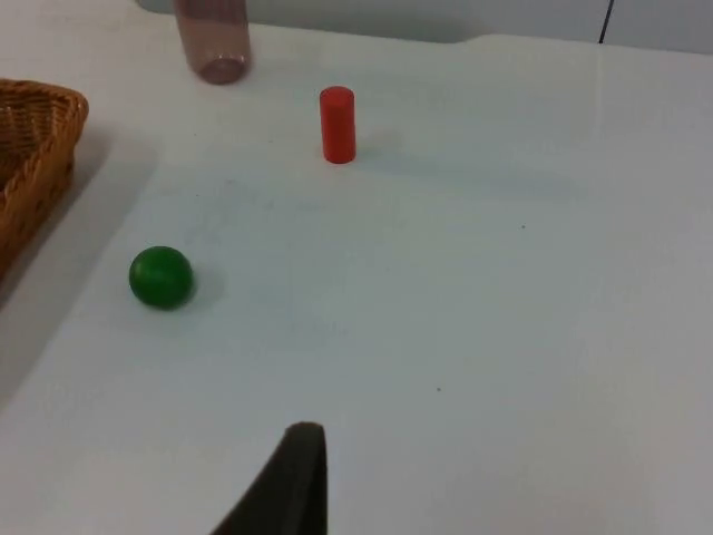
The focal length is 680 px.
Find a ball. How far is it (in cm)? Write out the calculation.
Pixel: (163, 276)
Opposite edges: (128, 278), (194, 278)
Apparent span = 194 - 128 = 66 px
Real span ≈ 4.5 cm
Distance from the camera = focal length * real span / apparent span = 680 * 4.5 / 66 = 46.4 cm
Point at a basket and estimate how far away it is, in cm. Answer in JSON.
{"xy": [45, 124], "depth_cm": 58.3}
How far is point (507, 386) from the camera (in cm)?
44.8
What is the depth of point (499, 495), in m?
0.399
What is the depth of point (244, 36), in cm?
66.1
